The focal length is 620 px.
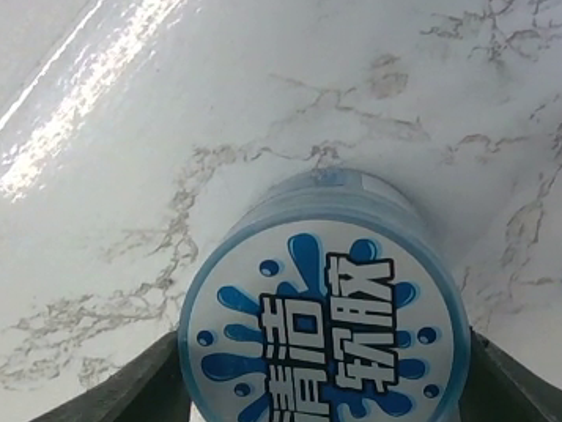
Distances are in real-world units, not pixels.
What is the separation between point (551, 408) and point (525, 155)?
4.63 inches

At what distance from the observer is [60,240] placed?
0.699 ft

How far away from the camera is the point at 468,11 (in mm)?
186

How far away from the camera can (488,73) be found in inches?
7.41

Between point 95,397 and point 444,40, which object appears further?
point 444,40

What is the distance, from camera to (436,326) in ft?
0.410

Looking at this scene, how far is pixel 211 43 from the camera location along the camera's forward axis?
0.196 metres

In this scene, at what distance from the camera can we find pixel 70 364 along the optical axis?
22.1 cm

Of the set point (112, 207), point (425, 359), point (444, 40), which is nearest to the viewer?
point (425, 359)

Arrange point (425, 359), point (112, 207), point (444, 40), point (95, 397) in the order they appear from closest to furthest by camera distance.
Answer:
point (95, 397)
point (425, 359)
point (444, 40)
point (112, 207)

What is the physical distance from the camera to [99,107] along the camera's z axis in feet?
0.669

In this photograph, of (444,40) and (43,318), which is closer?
(444,40)

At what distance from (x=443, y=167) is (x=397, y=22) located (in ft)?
0.152

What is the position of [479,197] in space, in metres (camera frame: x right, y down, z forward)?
(0.064, -0.004, 0.195)

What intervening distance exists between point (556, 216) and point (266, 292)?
113 mm

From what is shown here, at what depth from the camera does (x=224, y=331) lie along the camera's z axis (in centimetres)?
13.2

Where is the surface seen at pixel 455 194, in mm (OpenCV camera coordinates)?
(56, -5, 195)

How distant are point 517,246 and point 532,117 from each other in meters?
0.041

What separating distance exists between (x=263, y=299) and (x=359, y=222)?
1.03 inches

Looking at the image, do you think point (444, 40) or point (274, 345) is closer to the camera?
point (274, 345)

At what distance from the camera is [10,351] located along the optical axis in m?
0.223

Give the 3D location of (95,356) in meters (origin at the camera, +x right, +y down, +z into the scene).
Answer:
(-0.065, 0.052, 0.219)

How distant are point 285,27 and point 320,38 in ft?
0.036
